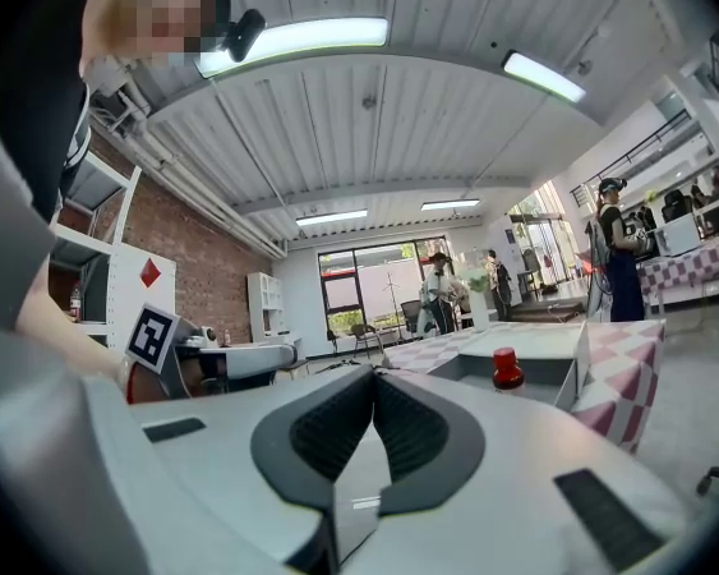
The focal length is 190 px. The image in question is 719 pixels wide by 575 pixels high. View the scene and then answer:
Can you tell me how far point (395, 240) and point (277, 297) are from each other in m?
3.037

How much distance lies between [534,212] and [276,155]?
6.199 m

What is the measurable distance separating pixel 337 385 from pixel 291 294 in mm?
4657

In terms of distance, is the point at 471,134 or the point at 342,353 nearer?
the point at 471,134

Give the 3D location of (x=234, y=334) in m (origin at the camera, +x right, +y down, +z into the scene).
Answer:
(-1.978, 0.766, 2.766)

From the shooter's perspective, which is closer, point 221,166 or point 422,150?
point 221,166

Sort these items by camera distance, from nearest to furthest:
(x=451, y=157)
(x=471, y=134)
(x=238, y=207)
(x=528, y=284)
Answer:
1. (x=471, y=134)
2. (x=451, y=157)
3. (x=238, y=207)
4. (x=528, y=284)

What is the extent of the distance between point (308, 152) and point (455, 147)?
202.4 centimetres

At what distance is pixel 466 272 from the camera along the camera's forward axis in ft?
2.655

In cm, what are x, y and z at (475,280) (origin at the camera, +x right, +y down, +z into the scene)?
(50.6, -2.3, 75.5)

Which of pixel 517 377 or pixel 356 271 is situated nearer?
pixel 517 377

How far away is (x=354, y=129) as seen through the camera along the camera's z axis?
5.744ft

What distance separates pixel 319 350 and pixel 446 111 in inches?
190.94

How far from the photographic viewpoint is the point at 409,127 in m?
1.763

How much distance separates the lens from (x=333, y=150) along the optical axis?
2.032 meters

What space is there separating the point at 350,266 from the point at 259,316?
2.295m

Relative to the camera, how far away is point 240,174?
6.929ft

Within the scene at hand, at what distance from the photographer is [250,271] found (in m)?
3.545

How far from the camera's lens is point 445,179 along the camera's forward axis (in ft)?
9.322

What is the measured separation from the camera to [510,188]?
2816 mm

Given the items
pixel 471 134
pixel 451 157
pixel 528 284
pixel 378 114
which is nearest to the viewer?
pixel 378 114

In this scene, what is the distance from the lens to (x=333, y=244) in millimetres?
4585

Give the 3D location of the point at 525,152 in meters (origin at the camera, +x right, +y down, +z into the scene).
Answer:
(2.730, -2.167, 2.045)
